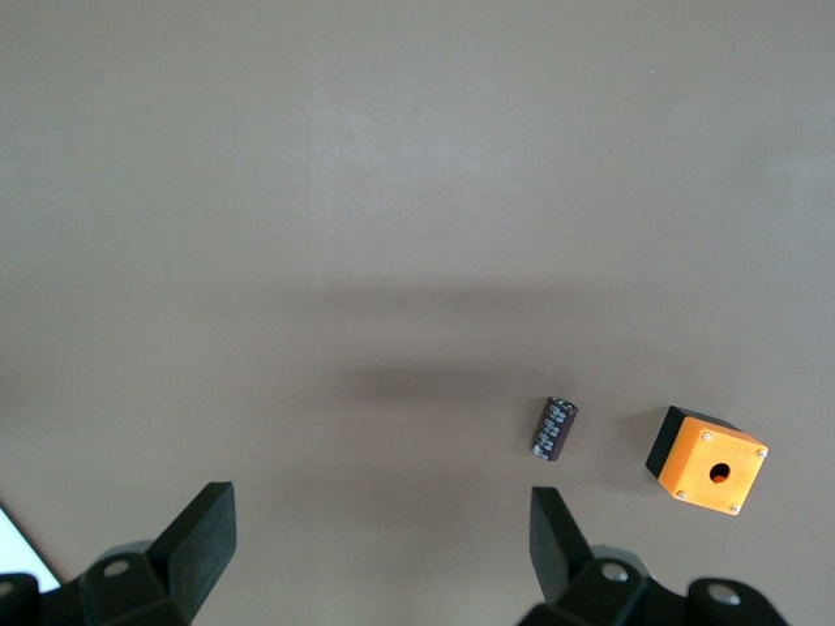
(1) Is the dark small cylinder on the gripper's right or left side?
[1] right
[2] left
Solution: [1] right
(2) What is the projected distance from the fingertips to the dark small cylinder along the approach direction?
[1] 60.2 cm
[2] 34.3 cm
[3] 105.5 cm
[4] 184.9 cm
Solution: [2] 34.3 cm
